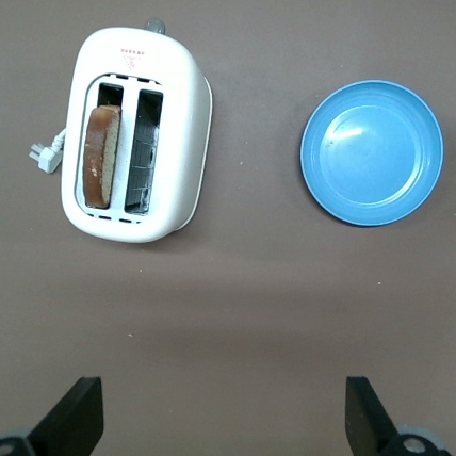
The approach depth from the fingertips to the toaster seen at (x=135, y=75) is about 27.5 cm.
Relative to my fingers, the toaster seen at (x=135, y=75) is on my left.
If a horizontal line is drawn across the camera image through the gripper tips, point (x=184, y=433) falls below it.
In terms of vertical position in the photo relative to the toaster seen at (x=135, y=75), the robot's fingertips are further down.
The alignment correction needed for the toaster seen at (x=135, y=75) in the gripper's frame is 10.9 cm to the left and 19.7 cm up.
